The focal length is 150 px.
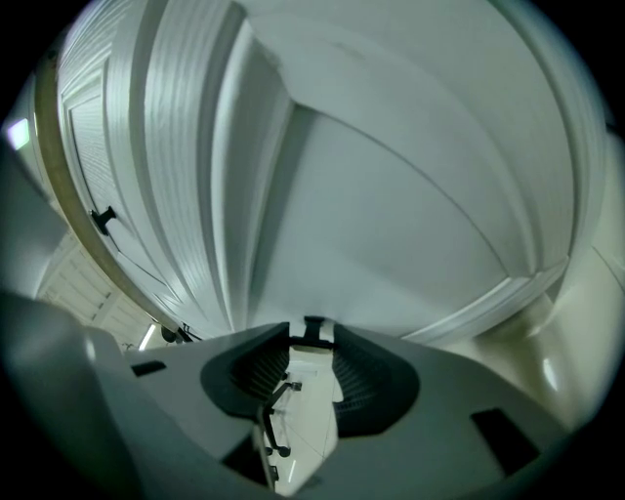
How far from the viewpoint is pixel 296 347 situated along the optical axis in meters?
0.097

